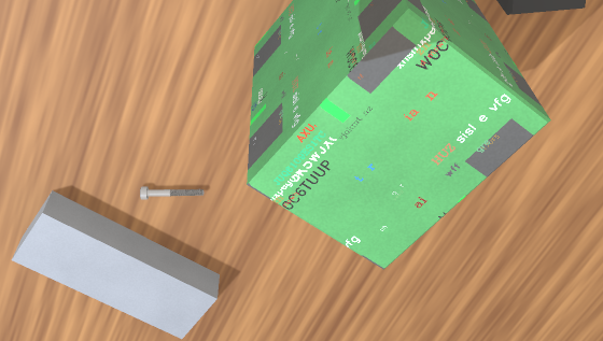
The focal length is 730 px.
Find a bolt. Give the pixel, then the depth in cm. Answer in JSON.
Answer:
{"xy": [160, 193], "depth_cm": 31.5}

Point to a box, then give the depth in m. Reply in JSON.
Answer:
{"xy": [382, 97], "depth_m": 0.189}

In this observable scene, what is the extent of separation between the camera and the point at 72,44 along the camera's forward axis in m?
0.279

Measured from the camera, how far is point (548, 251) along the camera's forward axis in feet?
1.133

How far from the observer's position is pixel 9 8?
0.886 feet

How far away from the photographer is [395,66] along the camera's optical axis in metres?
0.184

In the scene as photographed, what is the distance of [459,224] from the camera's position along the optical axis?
335 millimetres

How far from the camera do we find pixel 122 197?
1.053 ft

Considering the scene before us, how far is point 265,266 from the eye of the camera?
346 mm

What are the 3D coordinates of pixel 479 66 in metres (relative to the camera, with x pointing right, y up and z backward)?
(0.045, 0.026, -0.186)

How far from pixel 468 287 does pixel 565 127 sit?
0.308 feet

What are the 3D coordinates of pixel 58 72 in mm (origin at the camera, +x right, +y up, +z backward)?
(-96, 39, -286)

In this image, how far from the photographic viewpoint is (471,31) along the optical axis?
21.3 cm
